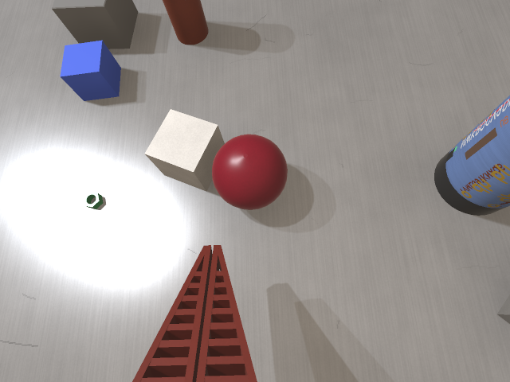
- side shift to align with the block located at (91, 71) (meters): 0.087 left
- the block located at (186, 149) side-to-side offset relative to the gripper (meters): 0.019 left
- TCP to the block located at (186, 149) along tool axis (meters): 0.060
- the block located at (99, 21) forward separation from the gripper tips along the approach axis (meters): 0.158
